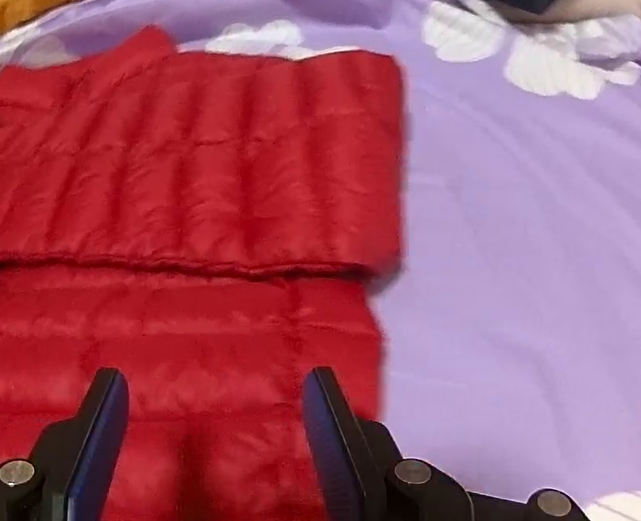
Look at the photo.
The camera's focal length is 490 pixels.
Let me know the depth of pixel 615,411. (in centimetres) Around 17.2 centimetres
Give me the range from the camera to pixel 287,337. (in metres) Around 0.180 metres
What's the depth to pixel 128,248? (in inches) Around 8.1 inches
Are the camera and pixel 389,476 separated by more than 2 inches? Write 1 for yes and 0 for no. 1
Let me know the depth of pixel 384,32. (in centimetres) Around 41.4 centimetres
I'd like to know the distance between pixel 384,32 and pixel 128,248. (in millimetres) Around 326 millimetres
